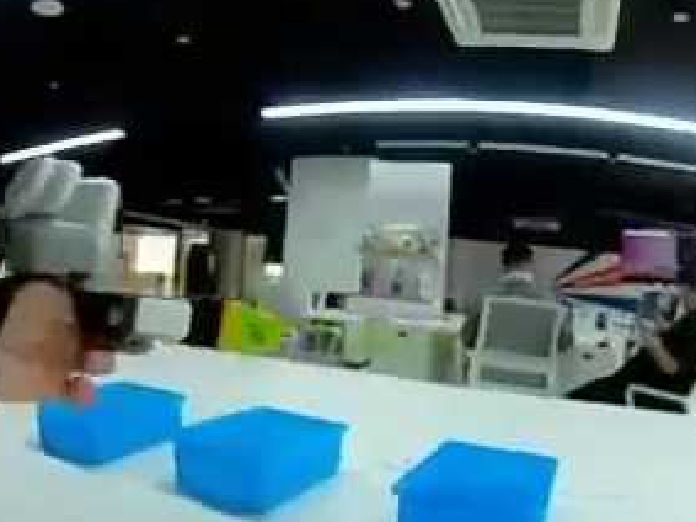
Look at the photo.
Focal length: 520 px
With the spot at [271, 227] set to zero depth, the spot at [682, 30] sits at -7.6 ft.
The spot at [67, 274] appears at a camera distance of 0.9 ft.
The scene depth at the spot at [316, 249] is 15.3 ft.
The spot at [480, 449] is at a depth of 1.6 ft.
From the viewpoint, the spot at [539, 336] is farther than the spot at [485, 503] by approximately 7.5 ft.
